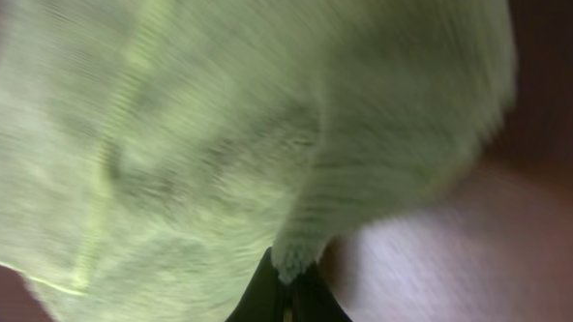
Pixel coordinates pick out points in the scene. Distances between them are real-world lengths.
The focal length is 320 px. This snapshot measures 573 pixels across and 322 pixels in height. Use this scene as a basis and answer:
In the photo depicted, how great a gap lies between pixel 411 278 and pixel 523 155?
56 millimetres

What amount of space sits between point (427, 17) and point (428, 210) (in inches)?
2.44

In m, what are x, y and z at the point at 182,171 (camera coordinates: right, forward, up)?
(-0.045, 0.137, -0.005)

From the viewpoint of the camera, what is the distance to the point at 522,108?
9.0 cm

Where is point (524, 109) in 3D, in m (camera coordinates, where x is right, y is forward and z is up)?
(0.068, 0.090, 0.015)

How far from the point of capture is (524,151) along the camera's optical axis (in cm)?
9.3

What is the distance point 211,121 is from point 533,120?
0.107 m

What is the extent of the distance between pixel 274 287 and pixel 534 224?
84mm

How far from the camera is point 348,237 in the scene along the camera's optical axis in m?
0.121

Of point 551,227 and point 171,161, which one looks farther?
point 171,161

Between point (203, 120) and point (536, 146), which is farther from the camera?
point (203, 120)

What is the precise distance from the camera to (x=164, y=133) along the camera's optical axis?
5.27 inches

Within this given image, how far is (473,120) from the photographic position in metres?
0.096

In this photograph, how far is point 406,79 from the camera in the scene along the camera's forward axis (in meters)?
0.100

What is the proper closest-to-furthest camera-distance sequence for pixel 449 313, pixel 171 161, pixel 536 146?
pixel 536 146 < pixel 449 313 < pixel 171 161

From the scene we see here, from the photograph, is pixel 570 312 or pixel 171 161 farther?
pixel 171 161

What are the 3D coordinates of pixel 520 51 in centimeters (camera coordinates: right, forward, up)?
(6.5, 8.7, 3.0)

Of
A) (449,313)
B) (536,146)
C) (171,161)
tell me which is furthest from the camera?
(171,161)

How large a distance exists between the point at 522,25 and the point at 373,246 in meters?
0.083

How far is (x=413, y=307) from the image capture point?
12.0 cm

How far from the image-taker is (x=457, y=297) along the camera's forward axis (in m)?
0.112

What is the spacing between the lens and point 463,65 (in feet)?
0.307
